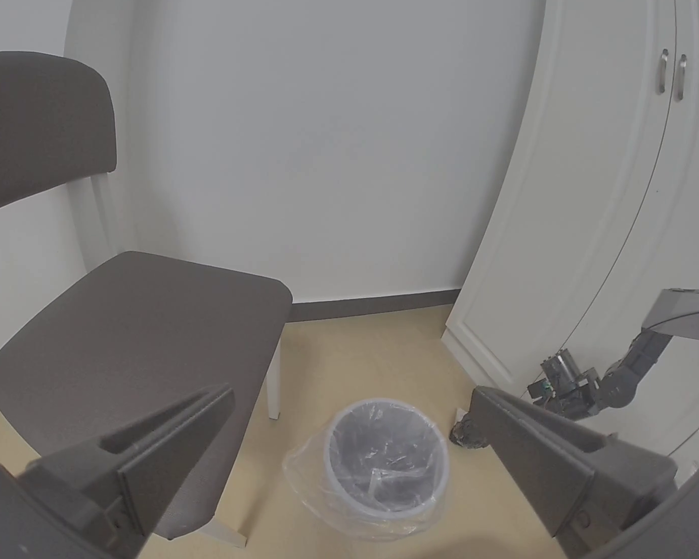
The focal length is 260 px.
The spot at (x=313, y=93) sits fifty-eight centimetres from the camera.
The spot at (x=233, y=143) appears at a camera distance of fifty-nine centimetres.
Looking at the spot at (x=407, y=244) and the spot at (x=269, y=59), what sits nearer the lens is the spot at (x=269, y=59).
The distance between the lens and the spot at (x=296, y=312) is ninety-seven centimetres.
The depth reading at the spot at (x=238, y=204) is sixty-nine centimetres.
